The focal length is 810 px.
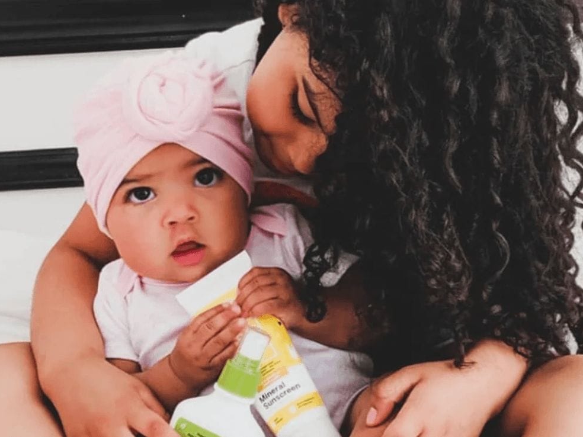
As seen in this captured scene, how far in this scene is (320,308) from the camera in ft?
2.48

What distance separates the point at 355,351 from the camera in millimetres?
794

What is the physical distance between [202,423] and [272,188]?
0.32 meters

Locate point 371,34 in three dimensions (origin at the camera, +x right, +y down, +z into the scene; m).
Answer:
(0.06, -0.15, 0.65)

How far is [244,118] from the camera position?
2.67 ft

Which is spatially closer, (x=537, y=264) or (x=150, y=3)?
(x=537, y=264)

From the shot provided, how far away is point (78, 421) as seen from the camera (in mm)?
713

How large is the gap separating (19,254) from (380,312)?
55 centimetres

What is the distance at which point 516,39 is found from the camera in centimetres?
66

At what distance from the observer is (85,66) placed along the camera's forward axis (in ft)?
4.28

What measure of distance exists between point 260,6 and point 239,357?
0.38 metres

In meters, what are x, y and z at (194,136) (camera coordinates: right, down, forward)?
(-0.09, -0.07, 0.74)

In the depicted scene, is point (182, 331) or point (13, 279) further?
point (13, 279)

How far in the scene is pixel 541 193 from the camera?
714mm

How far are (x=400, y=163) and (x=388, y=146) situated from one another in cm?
2

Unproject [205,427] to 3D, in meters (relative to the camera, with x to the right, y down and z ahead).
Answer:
(-0.06, 0.16, 0.61)

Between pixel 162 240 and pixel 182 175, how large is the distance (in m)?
0.06

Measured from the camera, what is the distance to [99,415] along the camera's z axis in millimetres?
706

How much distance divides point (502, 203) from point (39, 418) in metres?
0.45

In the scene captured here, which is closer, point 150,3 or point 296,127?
point 296,127

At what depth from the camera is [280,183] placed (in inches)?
34.3

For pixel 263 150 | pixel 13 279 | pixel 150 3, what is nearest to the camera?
pixel 263 150

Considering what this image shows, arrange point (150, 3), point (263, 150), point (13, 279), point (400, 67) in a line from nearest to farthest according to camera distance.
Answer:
point (400, 67), point (263, 150), point (13, 279), point (150, 3)
